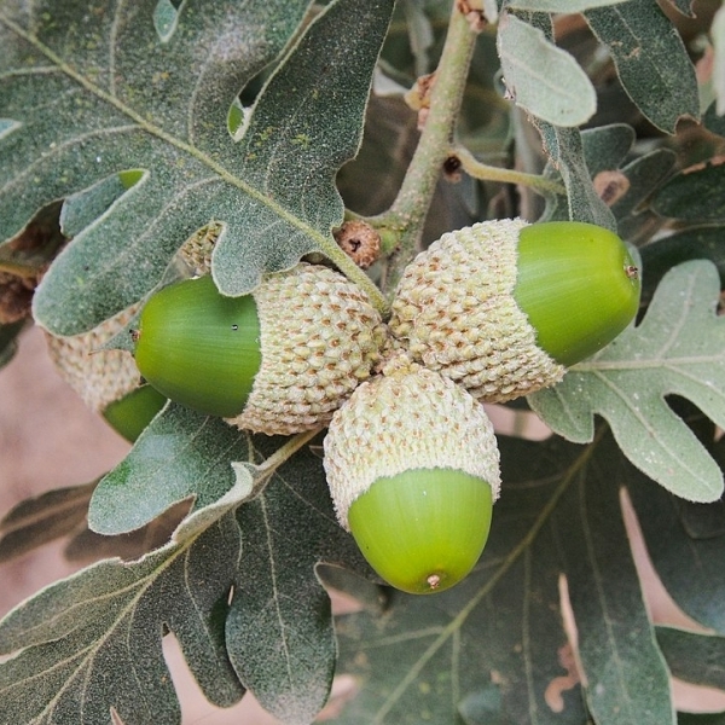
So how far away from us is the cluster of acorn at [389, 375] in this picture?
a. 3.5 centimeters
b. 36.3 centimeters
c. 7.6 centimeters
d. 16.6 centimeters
d

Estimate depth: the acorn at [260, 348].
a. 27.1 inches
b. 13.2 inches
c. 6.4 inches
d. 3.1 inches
c

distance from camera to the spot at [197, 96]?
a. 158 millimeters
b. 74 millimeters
a

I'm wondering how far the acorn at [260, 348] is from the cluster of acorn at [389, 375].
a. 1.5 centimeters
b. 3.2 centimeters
a

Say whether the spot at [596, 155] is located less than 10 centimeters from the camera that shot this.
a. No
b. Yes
a

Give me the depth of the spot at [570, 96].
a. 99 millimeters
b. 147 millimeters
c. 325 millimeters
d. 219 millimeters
b

